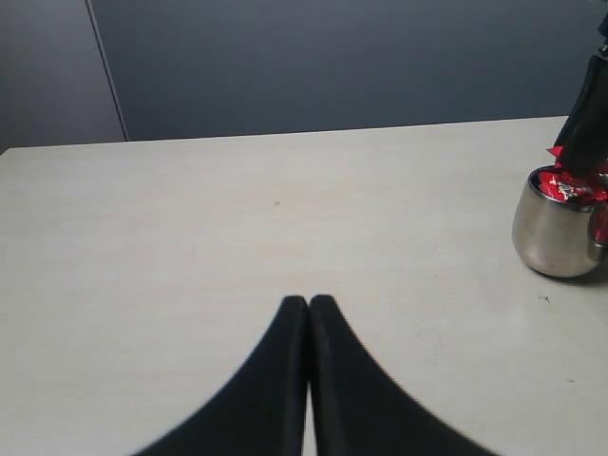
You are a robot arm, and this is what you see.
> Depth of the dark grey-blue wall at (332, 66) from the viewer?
0.721 metres.
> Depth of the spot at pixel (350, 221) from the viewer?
0.448 metres.
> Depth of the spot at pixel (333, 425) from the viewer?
0.066 metres.
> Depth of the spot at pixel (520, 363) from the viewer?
0.301 metres.
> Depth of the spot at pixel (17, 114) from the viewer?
0.714 metres.
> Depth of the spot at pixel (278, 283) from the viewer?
0.377 metres.
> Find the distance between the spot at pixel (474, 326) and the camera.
0.330 metres.
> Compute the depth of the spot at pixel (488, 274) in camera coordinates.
0.377 metres.
